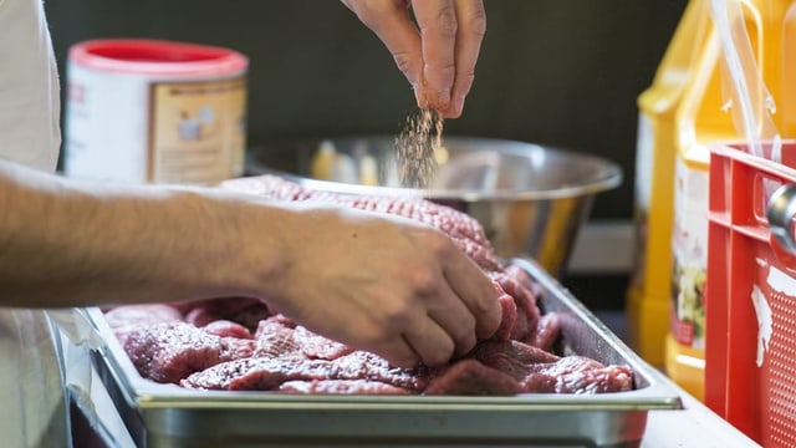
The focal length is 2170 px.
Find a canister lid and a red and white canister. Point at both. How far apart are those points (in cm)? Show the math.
Canister lid: pixel (157, 57), depth: about 190.0 cm
Red and white canister: pixel (154, 112), depth: about 180.7 cm
Gap in the image plane: about 5.3 cm
Depth gap = 190.0 - 180.7 = 9.3 cm
Distance = sqrt(gap in the image plane^2 + depth gap^2) = sqrt(5.3^2 + 9.3^2) = 10.7 cm
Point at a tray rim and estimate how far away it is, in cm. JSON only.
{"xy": [367, 402], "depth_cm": 123.0}
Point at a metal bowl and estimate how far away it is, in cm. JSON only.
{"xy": [467, 184], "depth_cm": 191.9}
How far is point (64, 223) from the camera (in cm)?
118.8
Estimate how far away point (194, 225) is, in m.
1.215
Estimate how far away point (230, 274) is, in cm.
121.9
